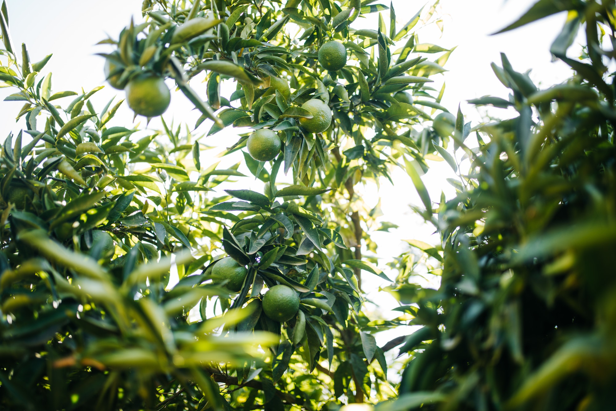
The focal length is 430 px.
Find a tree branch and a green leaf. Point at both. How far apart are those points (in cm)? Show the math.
Tree branch: pixel (255, 385), depth ≈ 85.5 cm
Green leaf: pixel (62, 254), depth ≈ 36.6 cm
Offset across the image ≈ 33.4 cm
Depth offset = 85.5 − 36.6 = 48.9 cm
Total distance = √(offset across the image² + depth offset²) = √(33.4² + 48.9²) = 59.2 cm
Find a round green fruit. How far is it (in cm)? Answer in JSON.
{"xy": [147, 95], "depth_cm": 52.8}
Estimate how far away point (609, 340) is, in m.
0.293
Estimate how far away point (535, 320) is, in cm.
43.1
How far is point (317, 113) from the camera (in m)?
0.770
